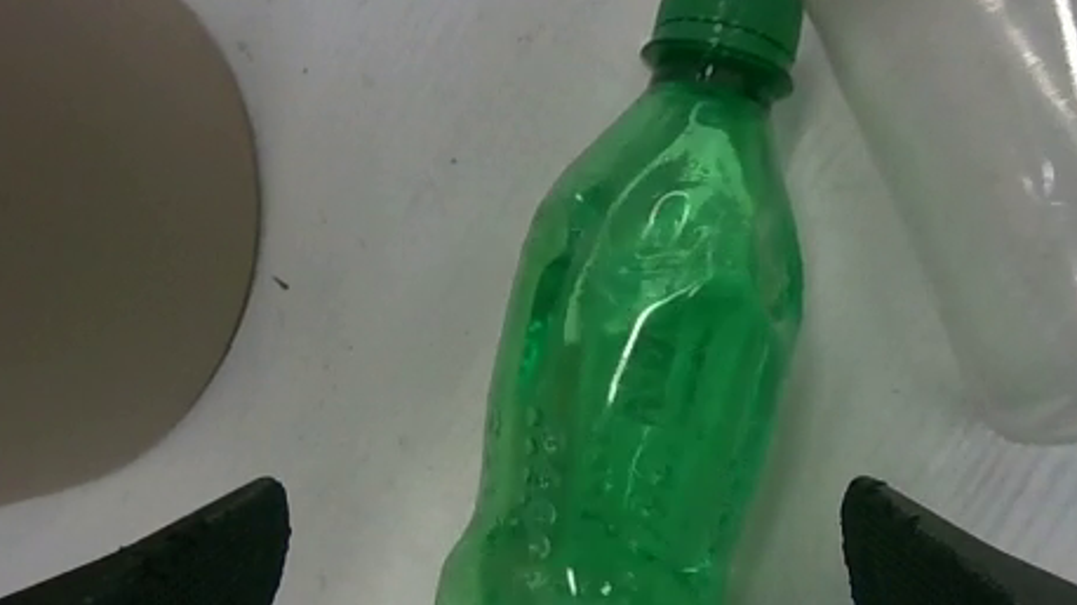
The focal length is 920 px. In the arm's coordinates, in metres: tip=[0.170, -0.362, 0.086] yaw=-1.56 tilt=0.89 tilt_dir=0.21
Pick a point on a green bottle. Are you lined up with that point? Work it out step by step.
Green bottle: at (650, 330)
Spot straight below the gripper: (598, 520)
Gap right in the image ≈ 0.010 m
Gap up in the image ≈ 0.037 m
Image right, in the arm's axes = (cos(yaw), sin(yaw)) = (cos(-1.56), sin(-1.56)) = (0.011, -1.000)
Image up, in the arm's axes = (-sin(yaw), cos(yaw)) = (1.000, 0.011)
Move = gap right * image right + gap up * image up = 0.010 * (0.011, -1.000) + 0.037 * (1.000, 0.011) = (0.037, -0.010) m
Target = tip + move = (0.170, -0.362) + (0.037, -0.010) = (0.207, -0.372) m
Length of the move = sqrt(0.037^2 + (-0.010)^2) = 0.038 m
Lined up (within 0.02 m)? 0.038 >= 0.02, so no
